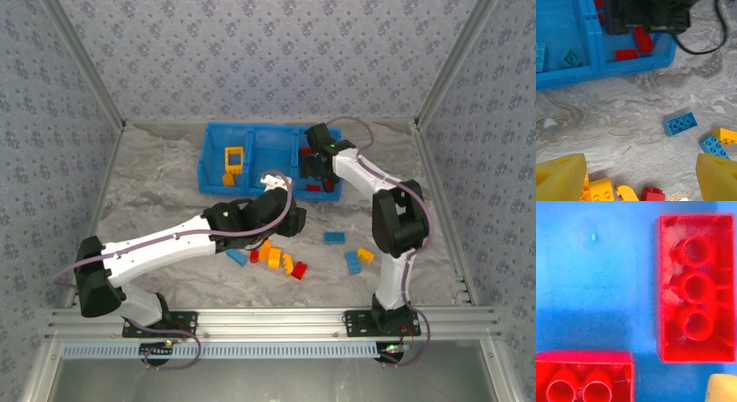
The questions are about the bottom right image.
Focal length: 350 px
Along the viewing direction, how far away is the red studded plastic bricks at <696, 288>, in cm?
Close to 16 cm.
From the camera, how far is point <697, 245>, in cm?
16 cm.
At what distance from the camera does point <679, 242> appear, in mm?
The depth is 161 mm.
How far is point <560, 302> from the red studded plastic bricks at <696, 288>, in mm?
I get 66 mm.
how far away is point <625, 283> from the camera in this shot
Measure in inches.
Close to 7 in.
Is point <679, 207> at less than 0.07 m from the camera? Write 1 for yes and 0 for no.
0
